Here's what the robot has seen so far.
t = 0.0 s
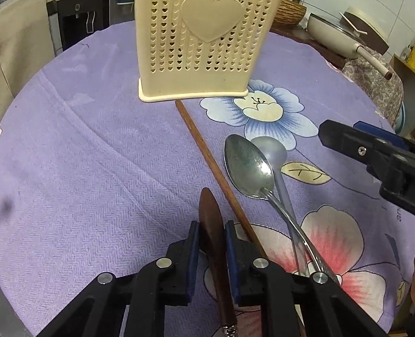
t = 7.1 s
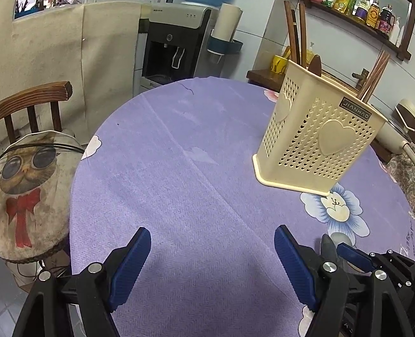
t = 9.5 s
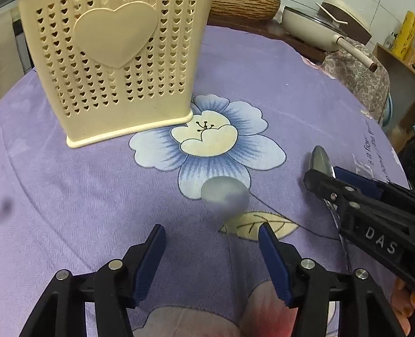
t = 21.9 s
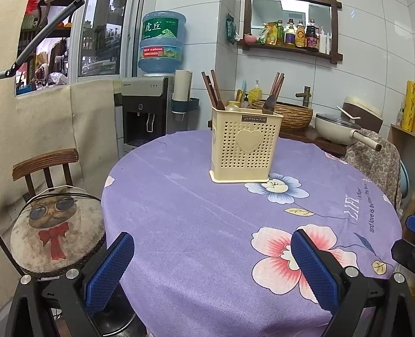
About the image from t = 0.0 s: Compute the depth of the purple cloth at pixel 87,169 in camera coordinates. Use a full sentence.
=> Along the camera's viewing axis, the purple cloth at pixel 87,169 is 14.3 cm out.
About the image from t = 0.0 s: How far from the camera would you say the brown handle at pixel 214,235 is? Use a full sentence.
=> The brown handle at pixel 214,235 has a depth from the camera of 11.6 cm.
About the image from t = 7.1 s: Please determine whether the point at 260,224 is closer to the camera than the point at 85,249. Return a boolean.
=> False
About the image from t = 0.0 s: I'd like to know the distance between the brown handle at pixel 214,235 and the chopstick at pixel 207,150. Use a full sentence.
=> Between the brown handle at pixel 214,235 and the chopstick at pixel 207,150, the distance is 7.6 cm.
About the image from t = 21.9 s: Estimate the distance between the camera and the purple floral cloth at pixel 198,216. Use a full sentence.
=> From where the picture was taken, the purple floral cloth at pixel 198,216 is about 30.8 cm away.
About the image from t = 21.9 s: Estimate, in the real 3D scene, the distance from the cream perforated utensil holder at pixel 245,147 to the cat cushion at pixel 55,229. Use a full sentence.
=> distance from the cream perforated utensil holder at pixel 245,147 to the cat cushion at pixel 55,229 is roughly 50.2 cm
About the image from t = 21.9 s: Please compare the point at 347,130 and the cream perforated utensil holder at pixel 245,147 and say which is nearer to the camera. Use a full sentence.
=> Looking at the point at 347,130 and the cream perforated utensil holder at pixel 245,147, the camera sits closer to the cream perforated utensil holder at pixel 245,147.
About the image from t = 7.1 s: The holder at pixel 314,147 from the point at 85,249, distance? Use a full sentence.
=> In the real scene, the holder at pixel 314,147 and the point at 85,249 are separated by 26.7 cm, point to point.
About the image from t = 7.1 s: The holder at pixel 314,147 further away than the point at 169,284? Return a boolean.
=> True
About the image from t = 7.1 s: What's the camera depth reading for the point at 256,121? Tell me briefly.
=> The depth of the point at 256,121 is 38.4 cm.
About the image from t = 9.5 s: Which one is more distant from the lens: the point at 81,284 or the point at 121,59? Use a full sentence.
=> When the point at 81,284 and the point at 121,59 are compared by camera distance, the farther is the point at 121,59.
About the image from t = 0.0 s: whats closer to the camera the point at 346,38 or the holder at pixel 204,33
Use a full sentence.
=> The point at 346,38 and the holder at pixel 204,33 differ in depth, and the closer of them is the holder at pixel 204,33.
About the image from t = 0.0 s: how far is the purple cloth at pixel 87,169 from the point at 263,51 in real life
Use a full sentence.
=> The real-world distance between the point at 263,51 and the purple cloth at pixel 87,169 is approximately 39.0 cm.
